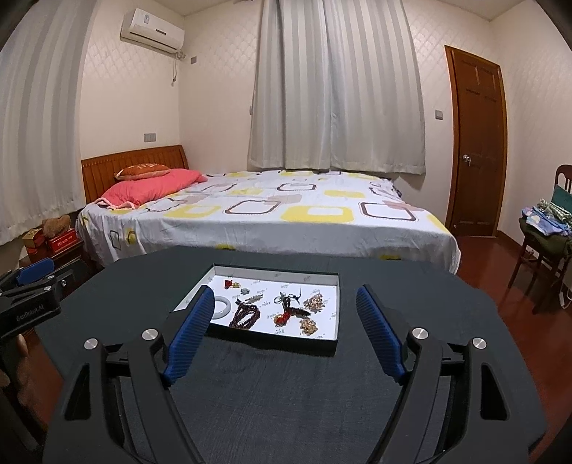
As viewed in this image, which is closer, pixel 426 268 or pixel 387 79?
pixel 426 268

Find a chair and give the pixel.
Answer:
(549,247)

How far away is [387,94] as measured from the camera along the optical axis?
1.60 m

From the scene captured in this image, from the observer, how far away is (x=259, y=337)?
1.164 feet

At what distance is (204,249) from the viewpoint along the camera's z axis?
0.79 meters

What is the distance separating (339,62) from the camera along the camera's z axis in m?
1.56

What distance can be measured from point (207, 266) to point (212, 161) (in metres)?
1.92

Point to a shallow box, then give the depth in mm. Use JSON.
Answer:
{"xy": [286, 347], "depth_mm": 355}

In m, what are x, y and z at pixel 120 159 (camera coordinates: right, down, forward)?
(-1.391, -0.603, 1.445)

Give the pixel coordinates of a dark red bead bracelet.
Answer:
[244,316]

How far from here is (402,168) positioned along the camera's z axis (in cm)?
181.9

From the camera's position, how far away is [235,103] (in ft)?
6.58

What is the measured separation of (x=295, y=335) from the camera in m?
0.39

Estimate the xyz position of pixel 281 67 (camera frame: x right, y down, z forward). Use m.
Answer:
(-0.042, -1.547, 1.714)

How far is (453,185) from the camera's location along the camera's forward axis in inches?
70.26

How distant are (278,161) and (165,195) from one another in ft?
3.64

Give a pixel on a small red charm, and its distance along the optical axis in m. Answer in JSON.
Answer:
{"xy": [229, 284], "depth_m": 0.536}

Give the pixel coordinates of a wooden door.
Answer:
(476, 141)

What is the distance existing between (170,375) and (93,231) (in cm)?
147.7

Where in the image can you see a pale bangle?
(223, 308)

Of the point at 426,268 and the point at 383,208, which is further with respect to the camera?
the point at 383,208

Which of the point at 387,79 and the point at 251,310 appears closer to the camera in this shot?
the point at 251,310

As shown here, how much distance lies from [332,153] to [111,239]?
186.2 cm
